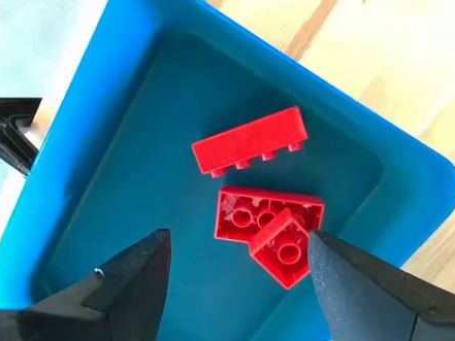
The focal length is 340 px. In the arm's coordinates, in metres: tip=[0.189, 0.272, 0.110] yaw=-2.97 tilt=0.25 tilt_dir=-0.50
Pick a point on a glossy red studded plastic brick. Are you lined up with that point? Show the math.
Glossy red studded plastic brick: at (250, 206)
Where the gripper would land: (266, 183)
Offset right in the image ≈ -0.009 m
Offset up in the image ≈ -0.012 m
Image right, in the arm's axes = (cos(yaw), sin(yaw)) = (cos(-2.97), sin(-2.97)) = (-0.985, -0.171)
Image up, in the arm's axes = (-sin(yaw), cos(yaw)) = (0.171, -0.985)
Move = offset right × image right + offset up × image up = -0.009 × (-0.985, -0.171) + (-0.012) × (0.171, -0.985) = (0.007, 0.013) m
Goal = tip + move = (0.189, 0.272) + (0.007, 0.013) = (0.196, 0.285) m
Length of the move = √(0.007² + 0.013²) = 0.015 m
Lined up (within 0.02 m)? 0.015 < 0.02, so yes
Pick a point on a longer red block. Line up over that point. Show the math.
Longer red block: at (272, 133)
Where the gripper would land: (266, 183)
Offset right in the image ≈ 0.004 m
Offset up in the image ≈ 0.034 m
Image right, in the arm's axes = (cos(yaw), sin(yaw)) = (cos(-2.97), sin(-2.97)) = (-0.985, -0.171)
Image up, in the arm's axes = (-sin(yaw), cos(yaw)) = (0.171, -0.985)
Move = offset right × image right + offset up × image up = 0.004 × (-0.985, -0.171) + 0.034 × (0.171, -0.985) = (0.002, -0.034) m
Goal = tip + move = (0.189, 0.272) + (0.002, -0.034) = (0.191, 0.238) m
Length of the move = √(0.002² + (-0.034)²) = 0.034 m
Lined up before the move (within 0.02 m)? 0.034 ≥ 0.02, so no
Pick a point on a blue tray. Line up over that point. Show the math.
Blue tray: at (179, 77)
Where the gripper would land: (266, 183)
Offset right in the image ≈ -0.059 m
Offset up in the image ≈ 0.070 m
Image right, in the arm's axes = (cos(yaw), sin(yaw)) = (cos(-2.97), sin(-2.97)) = (-0.985, -0.171)
Image up, in the arm's axes = (-sin(yaw), cos(yaw)) = (0.171, -0.985)
Move = offset right × image right + offset up × image up = -0.059 × (-0.985, -0.171) + 0.070 × (0.171, -0.985) = (0.070, -0.059) m
Goal = tip + move = (0.189, 0.272) + (0.070, -0.059) = (0.259, 0.213) m
Length of the move = √(0.070² + (-0.059)²) = 0.092 m
Lined up before the move (within 0.02 m)? 0.092 ≥ 0.02, so no
